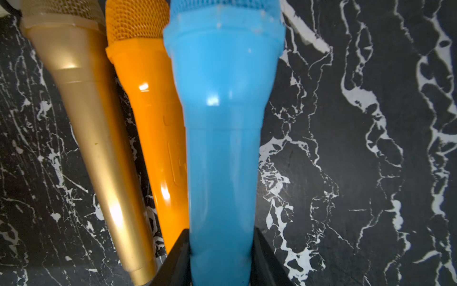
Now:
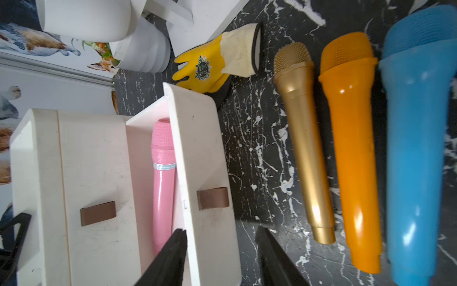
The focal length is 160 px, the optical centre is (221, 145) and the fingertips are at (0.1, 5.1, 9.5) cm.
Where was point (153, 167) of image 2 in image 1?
out of view
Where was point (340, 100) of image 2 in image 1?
[141, 100]
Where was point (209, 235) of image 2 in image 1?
out of view
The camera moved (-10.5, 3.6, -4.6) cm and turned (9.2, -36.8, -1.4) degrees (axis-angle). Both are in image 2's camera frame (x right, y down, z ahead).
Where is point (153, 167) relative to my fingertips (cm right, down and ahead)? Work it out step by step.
In image 1: out of view, so can't triangulate
Depth by eye ≈ 28.6 cm
Right of the camera ≈ -12.2 cm
Down from the camera ≈ 3.7 cm
From the fingertips = (right, down, depth) - fingertips = (-12.2, 3.7, 28.6) - (0.1, 5.1, 9.5) = (-12.3, -1.4, 19.1) cm
Between the fingers? no
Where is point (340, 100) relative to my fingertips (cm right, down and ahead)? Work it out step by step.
In image 1: (141, 100)
Lens distortion: small
Without the rotation = (141, 100) rotated by (-9.2, 36.8, 1.4) degrees = (251, 130)
Disparity in x = 251 - 340 = -89 px
Pixels from centre = 251 - 221 = 30 px
Depth = (focal length * move right - pixels from centre * move ahead) / disparity = (160 * (-10.5) - 30 * (-4.6)) / (-89) = (-1680 - (-138)) / (-89) = -1542 / (-89) = 17.3 cm
Right of the camera ≈ 12.9 cm
Down from the camera ≈ -4.5 cm
From the fingertips = (right, down, depth) - fingertips = (12.9, -4.5, 17.3) - (0.1, 5.1, 9.5) = (12.8, -9.6, 7.8) cm
Between the fingers? no
